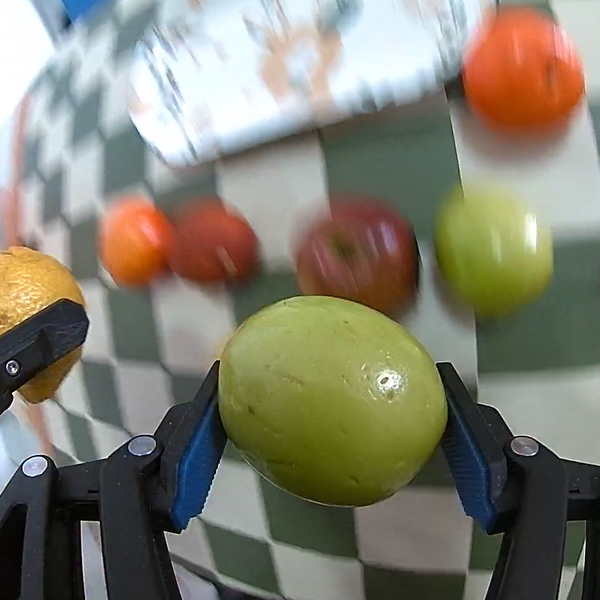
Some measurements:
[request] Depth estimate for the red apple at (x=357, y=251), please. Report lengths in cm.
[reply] 17 centimetres
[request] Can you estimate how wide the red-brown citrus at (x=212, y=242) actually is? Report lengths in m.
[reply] 0.05 metres
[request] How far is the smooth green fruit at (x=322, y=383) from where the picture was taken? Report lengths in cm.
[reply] 8 centimetres
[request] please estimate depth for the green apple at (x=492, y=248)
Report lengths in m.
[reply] 0.15 metres
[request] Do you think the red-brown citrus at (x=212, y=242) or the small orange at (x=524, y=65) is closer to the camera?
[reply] The small orange
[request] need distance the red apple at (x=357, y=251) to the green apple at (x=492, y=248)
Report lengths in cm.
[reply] 6 centimetres
